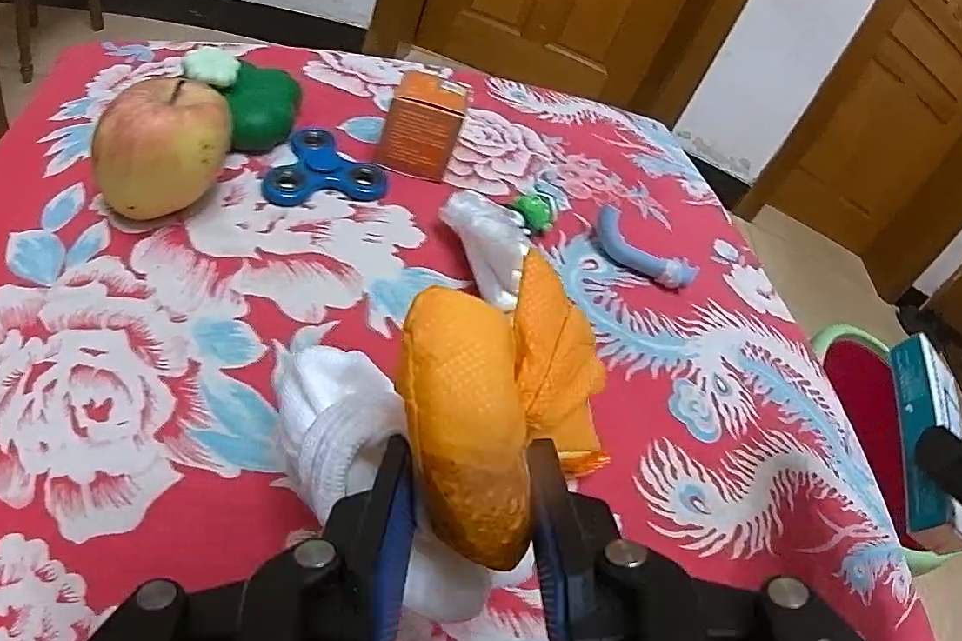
<question>Would the crumpled orange wrapper need a longer hook than the apple to pull it in to the camera?</question>
<answer>No.</answer>
<question>In a depth map from this camera where larger values mean farther, would the green toy have a smaller value than the crumpled orange wrapper?</question>
<answer>No.</answer>
<question>In standard image coordinates, is the x value of the green toy greater than half the image width?</question>
<answer>No.</answer>
<question>If the apple drifted to the left in the image, would it gain clearance from the crumpled orange wrapper?</question>
<answer>Yes.</answer>
<question>Which side of the crumpled orange wrapper, right or left in the camera view, faces away from the green toy?</question>
<answer>Right.</answer>
<question>If a person looks straight into the lens, is the blue spinner on their left side relative to the apple?</question>
<answer>Yes.</answer>
